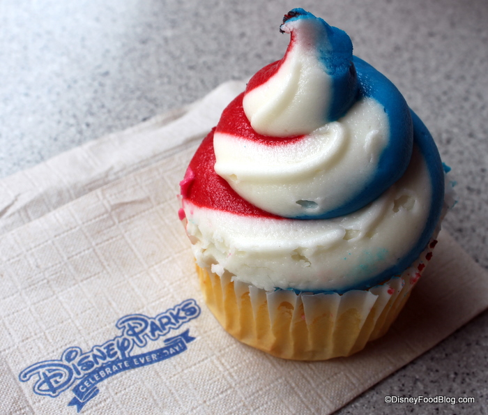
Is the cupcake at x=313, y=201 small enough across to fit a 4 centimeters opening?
nope

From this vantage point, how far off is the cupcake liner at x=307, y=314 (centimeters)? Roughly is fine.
27 centimeters

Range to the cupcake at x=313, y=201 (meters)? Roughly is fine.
0.25 meters

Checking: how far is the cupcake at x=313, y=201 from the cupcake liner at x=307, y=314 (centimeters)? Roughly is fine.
4 centimeters

